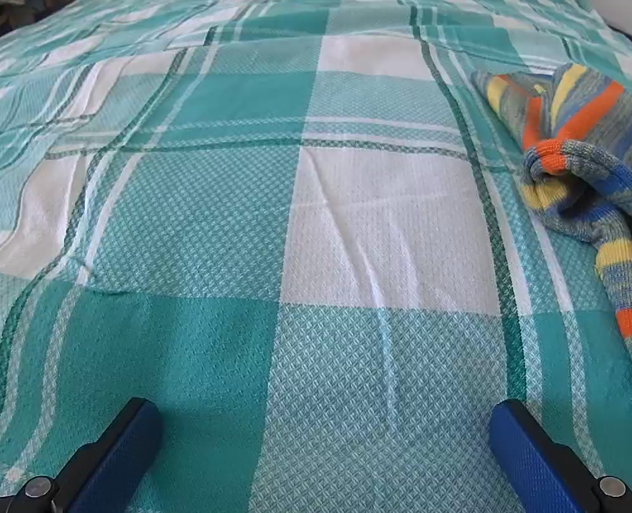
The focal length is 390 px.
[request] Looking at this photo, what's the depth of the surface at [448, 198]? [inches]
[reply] 5.7 inches
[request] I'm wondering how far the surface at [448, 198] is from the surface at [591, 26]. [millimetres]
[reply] 953 millimetres
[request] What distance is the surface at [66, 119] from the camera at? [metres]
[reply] 0.201 metres
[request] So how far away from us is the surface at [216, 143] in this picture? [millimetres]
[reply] 169 millimetres
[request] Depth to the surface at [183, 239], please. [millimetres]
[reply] 130 millimetres
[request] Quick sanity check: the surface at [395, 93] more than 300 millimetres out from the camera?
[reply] nope
